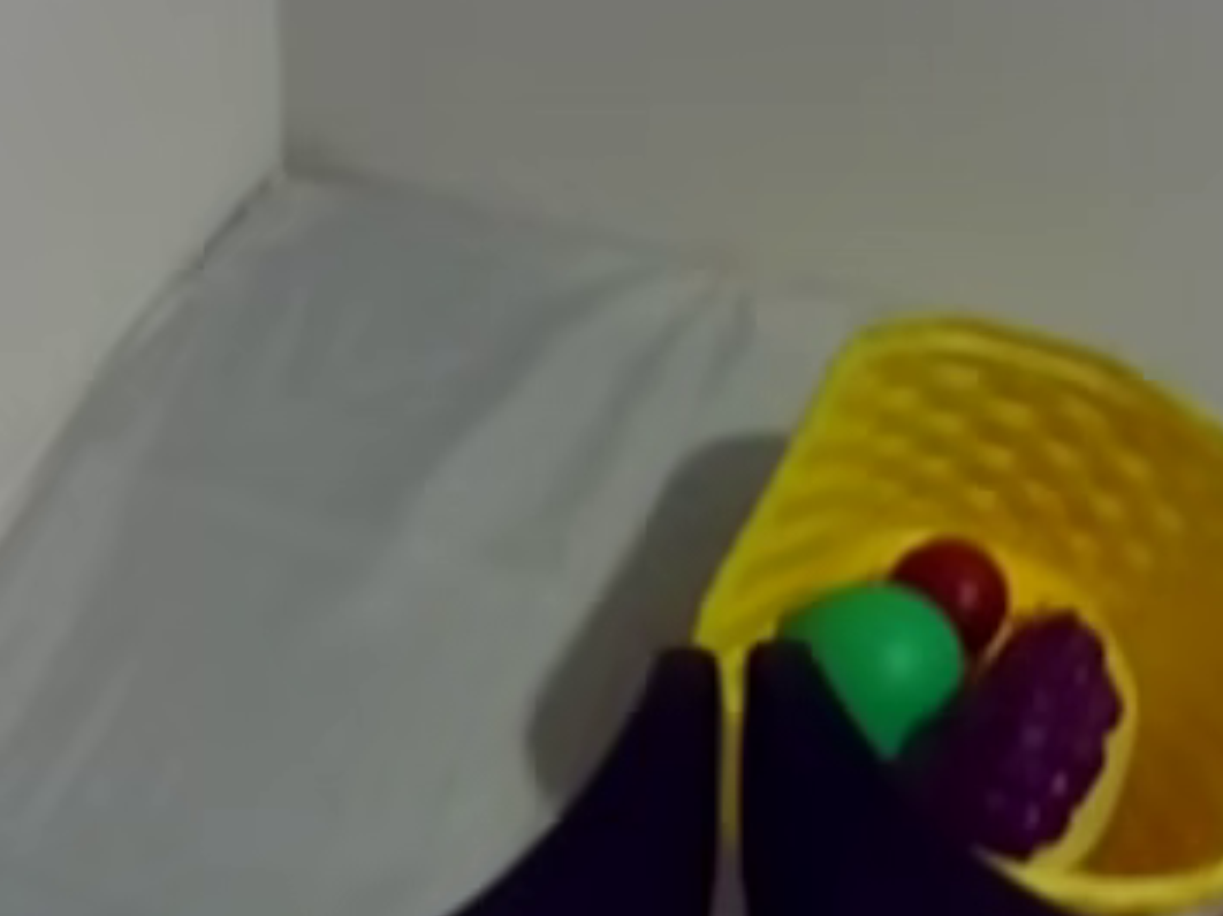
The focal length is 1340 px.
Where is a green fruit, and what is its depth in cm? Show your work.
Position in the image: (875, 658)
Edges: (833, 588), (936, 714)
Apparent size = √((936 − 833)² + (714 − 588)²) = 163 px
Physical size ≈ 5.8 cm
Depth = focal length × physical size ÷ apparent size = 1340 × 5.8 ÷ 163 = 47.7 cm
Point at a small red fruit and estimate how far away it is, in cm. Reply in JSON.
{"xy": [951, 582], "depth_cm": 50.5}
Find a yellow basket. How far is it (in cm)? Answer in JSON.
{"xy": [1165, 496], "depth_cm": 52.0}
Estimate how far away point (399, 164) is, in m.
0.73
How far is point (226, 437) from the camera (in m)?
0.58
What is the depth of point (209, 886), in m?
0.42
